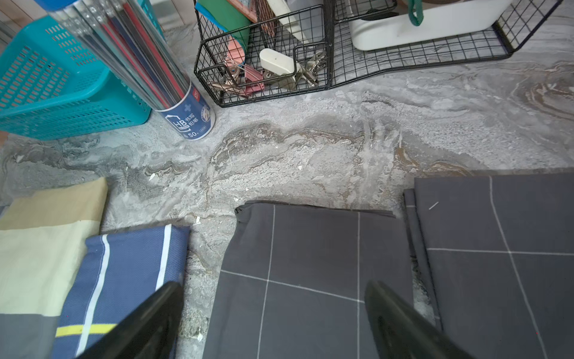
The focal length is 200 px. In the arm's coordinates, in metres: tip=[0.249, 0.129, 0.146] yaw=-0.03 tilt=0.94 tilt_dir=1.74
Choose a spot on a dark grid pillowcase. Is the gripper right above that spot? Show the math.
Dark grid pillowcase: at (310, 249)
Going straight down, the gripper lands at: (312, 287)
Error right in the picture ≈ 0.000 m
Error up in the picture ≈ 0.034 m
Picture right, in the arm's axes = (cos(yaw), sin(yaw)) = (cos(-0.03), sin(-0.03)) = (1.000, -0.030)
Picture up, in the arm's axes = (-sin(yaw), cos(yaw)) = (0.030, 1.000)
Move = error right · picture right + error up · picture up = 0.000 · (1.000, -0.030) + 0.034 · (0.030, 1.000) = (0.001, 0.034) m
Goal = tip + move = (0.249, 0.129) + (0.001, 0.034) = (0.250, 0.163) m
Length of the move = √(0.001² + 0.034²) = 0.034 m
Lined up (within 0.02 m)? 0.034 ≥ 0.02, so no
